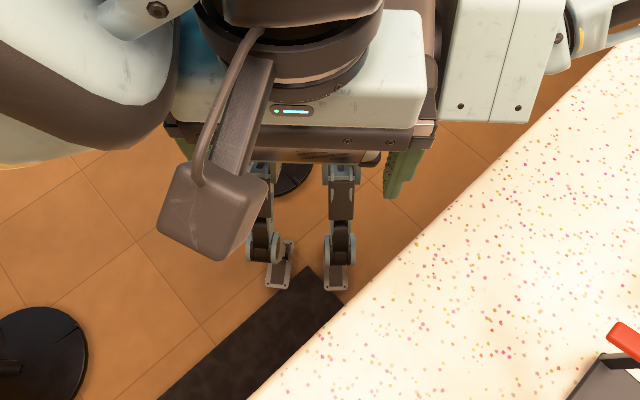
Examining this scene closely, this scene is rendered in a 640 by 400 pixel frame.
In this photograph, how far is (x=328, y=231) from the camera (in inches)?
66.00

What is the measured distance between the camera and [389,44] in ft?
0.560

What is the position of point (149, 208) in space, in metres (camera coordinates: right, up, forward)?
(-0.722, -0.036, 1.723)

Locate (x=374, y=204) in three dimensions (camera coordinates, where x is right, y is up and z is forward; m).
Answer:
(0.231, -0.019, 1.724)

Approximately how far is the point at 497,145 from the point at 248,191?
1922 mm

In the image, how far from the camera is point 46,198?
5.725 feet

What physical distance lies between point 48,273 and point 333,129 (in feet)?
5.963

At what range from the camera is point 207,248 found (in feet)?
0.392

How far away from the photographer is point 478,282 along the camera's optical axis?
2.217 feet

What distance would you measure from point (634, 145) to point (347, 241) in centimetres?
66.2

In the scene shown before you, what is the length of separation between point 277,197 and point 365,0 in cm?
162.4

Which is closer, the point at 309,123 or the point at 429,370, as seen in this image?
the point at 309,123

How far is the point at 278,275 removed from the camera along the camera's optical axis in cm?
156.8

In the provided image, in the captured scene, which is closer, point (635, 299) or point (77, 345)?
point (635, 299)

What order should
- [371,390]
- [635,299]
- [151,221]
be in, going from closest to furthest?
1. [371,390]
2. [635,299]
3. [151,221]

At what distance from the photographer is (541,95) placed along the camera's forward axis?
195.0cm

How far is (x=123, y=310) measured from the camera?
1.552m

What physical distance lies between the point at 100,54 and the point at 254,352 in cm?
149.1

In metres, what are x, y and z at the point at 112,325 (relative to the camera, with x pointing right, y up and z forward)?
(-0.780, -0.472, 1.530)

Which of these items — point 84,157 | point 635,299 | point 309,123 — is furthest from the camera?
point 84,157

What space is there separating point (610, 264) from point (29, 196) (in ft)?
6.700

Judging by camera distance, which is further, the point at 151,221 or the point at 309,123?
the point at 151,221

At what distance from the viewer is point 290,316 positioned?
1523mm
